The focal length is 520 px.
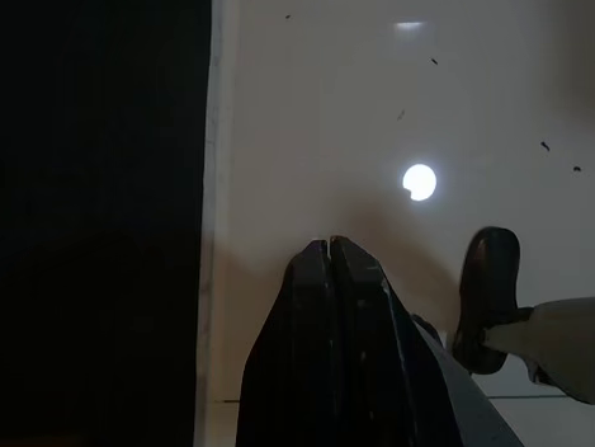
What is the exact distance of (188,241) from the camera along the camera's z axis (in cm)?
58.6

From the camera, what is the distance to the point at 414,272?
0.628 metres

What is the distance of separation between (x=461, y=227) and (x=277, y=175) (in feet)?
0.763

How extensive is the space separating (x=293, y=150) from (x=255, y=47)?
0.123 m

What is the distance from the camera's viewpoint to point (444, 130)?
621mm

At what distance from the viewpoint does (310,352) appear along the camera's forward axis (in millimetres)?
71

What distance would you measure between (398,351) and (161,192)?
0.536 m

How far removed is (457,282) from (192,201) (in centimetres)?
33.3

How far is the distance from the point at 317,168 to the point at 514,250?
265 mm

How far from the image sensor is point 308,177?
1.974 feet

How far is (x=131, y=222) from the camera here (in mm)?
575

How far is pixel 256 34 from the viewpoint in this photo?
583mm

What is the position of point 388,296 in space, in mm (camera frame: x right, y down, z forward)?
(14, 11, 78)

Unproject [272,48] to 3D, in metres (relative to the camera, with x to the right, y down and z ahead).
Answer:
(-0.028, -0.198, 0.586)

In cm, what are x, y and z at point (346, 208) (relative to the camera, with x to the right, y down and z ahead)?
(5.8, -1.7, 61.1)

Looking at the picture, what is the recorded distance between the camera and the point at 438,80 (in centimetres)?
61.5

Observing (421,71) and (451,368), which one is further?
(421,71)

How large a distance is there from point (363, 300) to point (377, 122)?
21.82 inches

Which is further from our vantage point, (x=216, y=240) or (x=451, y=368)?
(x=216, y=240)

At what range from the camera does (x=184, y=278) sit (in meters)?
0.589

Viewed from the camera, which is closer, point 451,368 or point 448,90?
point 451,368
